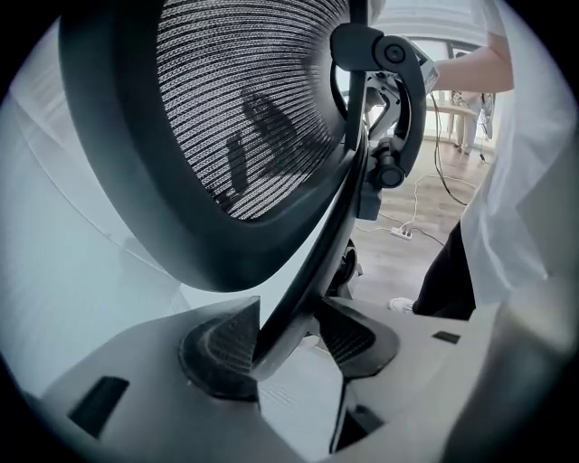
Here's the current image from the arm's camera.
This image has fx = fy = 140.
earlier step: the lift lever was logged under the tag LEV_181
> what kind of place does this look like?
a bright indoor room
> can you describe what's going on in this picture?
a gripper at the bottom is closed around the dark frame of a mesh-backed piece that looks like part of an office chair. a person in a white top and dark trousers stands on the right with an arm reaching toward the middle. behind them there's a pale wood-look floor with some cables and a white power strip.
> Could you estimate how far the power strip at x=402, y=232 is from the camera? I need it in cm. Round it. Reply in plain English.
The estimated depth of the power strip at x=402, y=232 from the camera is 101 centimeters.
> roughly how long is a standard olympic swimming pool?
50 metres
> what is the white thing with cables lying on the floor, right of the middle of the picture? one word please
socket
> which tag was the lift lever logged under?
LEV_181
